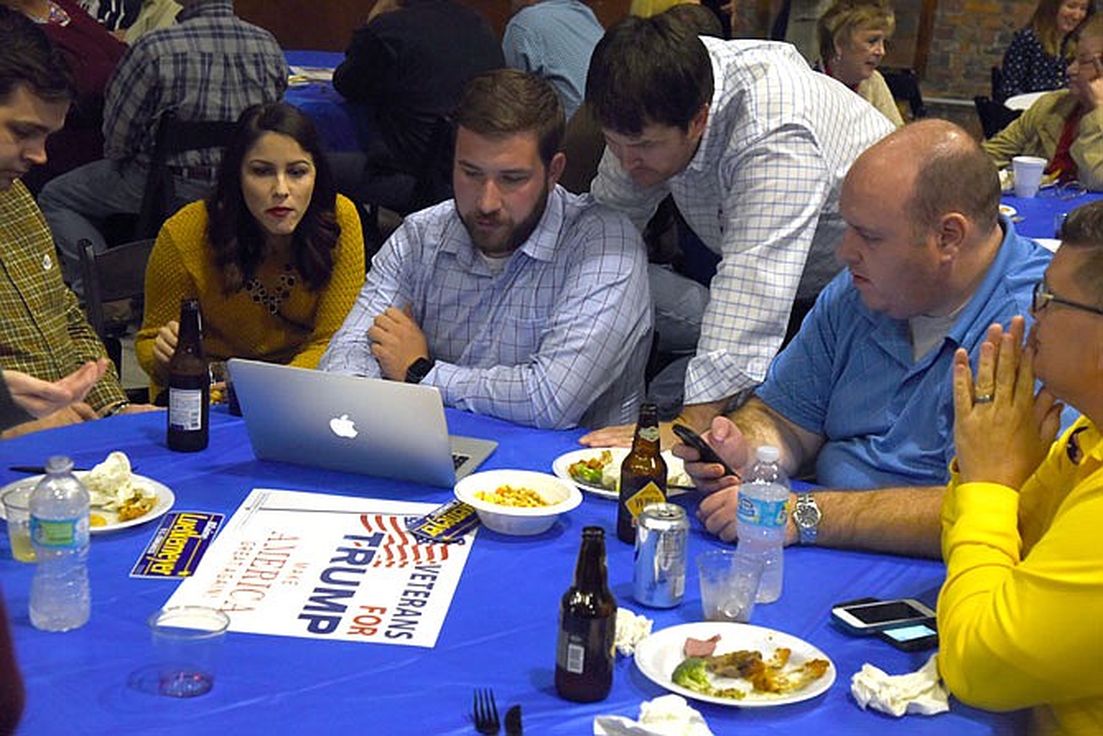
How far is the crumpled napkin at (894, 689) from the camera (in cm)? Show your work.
Opposite edges: (852, 696), (944, 685)
Real size ≈ 11.7 cm
Size in the image = √((944 - 852)² + (696 - 685)²) = 93 px
Focal length ≈ 1300 px
Depth = focal length · real size / size in the image = 1300 · 11.7 / 93 = 163.5 cm
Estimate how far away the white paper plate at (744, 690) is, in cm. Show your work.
Opposite edges: (633, 652), (836, 677)
Real size ≈ 27.4 cm
Size in the image = √((836 - 633)² + (677 - 652)²) = 205 px
Depth = focal length · real size / size in the image = 1300 · 27.4 / 205 = 173.8 cm
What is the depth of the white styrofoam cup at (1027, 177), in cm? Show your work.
Opposite edges: (1029, 156), (1029, 197)
Real size ≈ 15.8 cm
Size in the image = 197 - 156 = 41 px
Depth = focal length · real size / size in the image = 1300 · 15.8 / 41 = 501.0 cm
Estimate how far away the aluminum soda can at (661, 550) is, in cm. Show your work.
Opposite edges: (666, 502), (658, 610)
Real size ≈ 15.5 cm
Size in the image = √((666 - 658)² + (610 - 502)²) = 108 px
Depth = focal length · real size / size in the image = 1300 · 15.5 / 108 = 186.6 cm
